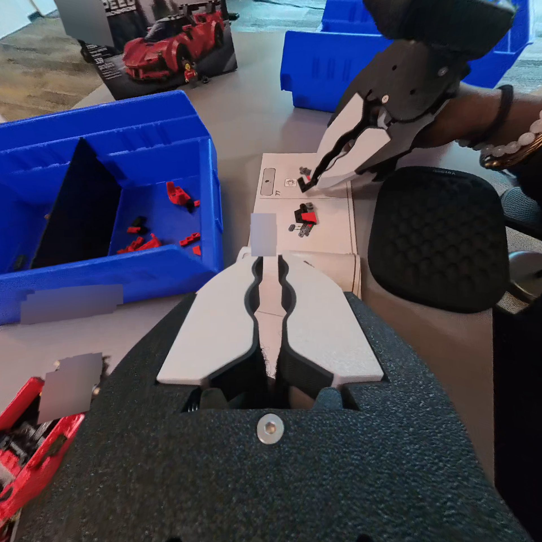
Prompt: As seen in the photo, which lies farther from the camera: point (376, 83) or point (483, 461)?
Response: point (376, 83)

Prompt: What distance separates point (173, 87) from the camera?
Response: 47.4 cm

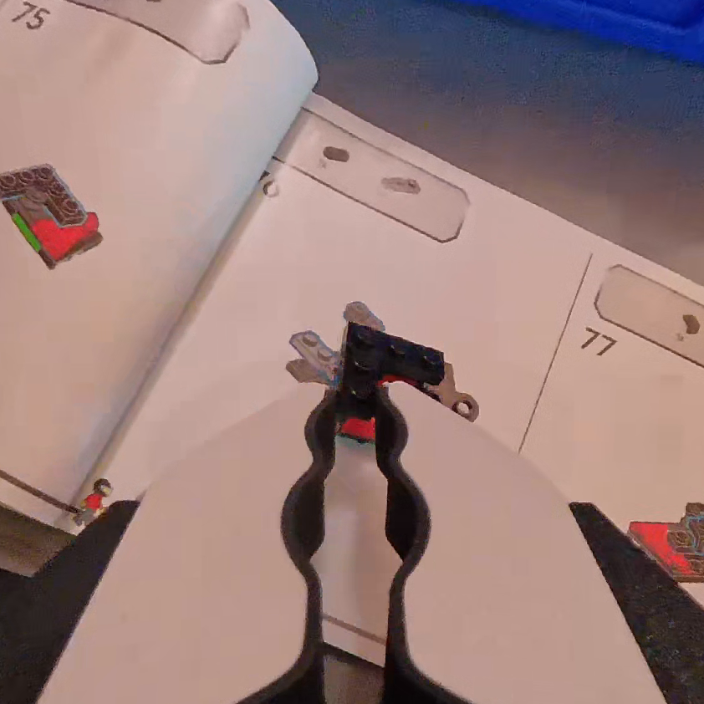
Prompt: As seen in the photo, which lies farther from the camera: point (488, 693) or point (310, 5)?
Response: point (310, 5)

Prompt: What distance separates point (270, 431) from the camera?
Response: 10.8 cm

